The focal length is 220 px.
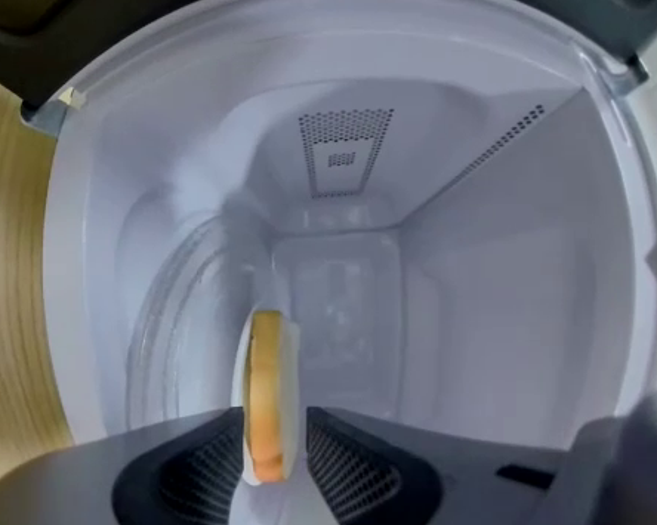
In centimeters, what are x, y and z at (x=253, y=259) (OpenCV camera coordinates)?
(-7.1, -0.4, 20.8)

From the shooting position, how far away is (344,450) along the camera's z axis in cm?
6.9

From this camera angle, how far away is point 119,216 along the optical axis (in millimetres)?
58

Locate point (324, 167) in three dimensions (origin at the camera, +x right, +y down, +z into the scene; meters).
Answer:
(-0.001, -0.080, 0.188)

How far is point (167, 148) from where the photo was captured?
8.0 cm

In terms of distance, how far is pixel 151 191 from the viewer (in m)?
0.077

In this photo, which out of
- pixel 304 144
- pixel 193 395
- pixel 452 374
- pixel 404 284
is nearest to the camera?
pixel 193 395

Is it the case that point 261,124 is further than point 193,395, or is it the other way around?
point 261,124

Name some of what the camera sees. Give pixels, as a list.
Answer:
- white plate [289, 374]

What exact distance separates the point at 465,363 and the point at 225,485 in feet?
0.697

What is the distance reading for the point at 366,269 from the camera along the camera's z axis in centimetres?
31.8

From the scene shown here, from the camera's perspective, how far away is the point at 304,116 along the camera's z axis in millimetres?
122

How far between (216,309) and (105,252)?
80mm

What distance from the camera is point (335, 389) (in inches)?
11.87

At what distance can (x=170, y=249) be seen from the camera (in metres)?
0.088

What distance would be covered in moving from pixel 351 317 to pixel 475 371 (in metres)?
0.174

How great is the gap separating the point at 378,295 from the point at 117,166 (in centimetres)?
30.7

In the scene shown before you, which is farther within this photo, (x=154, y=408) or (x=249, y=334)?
(x=249, y=334)
